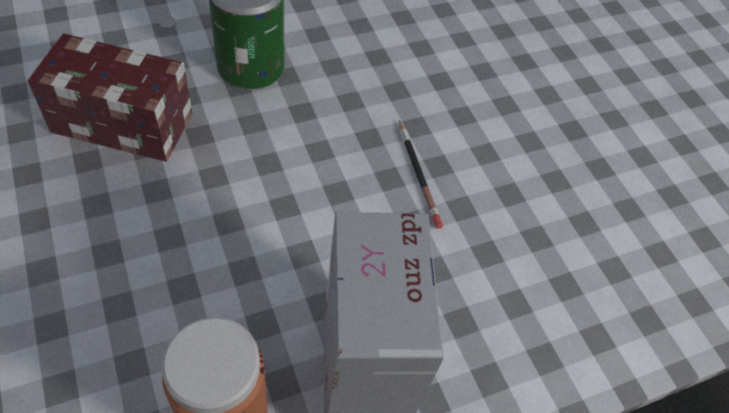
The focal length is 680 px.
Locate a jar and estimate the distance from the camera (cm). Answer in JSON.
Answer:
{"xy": [214, 369], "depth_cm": 42.1}

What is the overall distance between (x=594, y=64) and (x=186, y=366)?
0.612m

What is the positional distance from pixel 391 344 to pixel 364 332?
17 millimetres

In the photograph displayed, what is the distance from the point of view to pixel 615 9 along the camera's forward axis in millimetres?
873

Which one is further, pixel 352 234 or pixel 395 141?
pixel 395 141

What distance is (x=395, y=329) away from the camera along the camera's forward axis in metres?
0.408

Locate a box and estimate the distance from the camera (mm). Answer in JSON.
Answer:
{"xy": [113, 96], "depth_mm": 613}

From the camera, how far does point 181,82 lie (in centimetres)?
65.5

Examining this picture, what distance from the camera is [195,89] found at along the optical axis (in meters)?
0.728

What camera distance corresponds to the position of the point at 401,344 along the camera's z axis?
40.3 cm

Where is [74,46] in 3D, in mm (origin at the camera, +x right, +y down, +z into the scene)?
(-277, -152, 644)

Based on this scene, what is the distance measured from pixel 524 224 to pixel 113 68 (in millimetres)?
423

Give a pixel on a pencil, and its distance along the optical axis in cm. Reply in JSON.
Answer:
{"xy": [420, 177], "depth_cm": 68.0}

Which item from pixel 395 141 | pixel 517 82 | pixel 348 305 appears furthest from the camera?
pixel 517 82

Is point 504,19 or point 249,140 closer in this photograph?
point 249,140

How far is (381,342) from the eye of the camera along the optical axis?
15.85 inches

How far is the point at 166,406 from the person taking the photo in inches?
21.11

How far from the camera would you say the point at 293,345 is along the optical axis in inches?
22.64

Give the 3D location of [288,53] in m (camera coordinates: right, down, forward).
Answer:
(-0.087, -0.174, 0.772)

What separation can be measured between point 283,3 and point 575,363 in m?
0.439
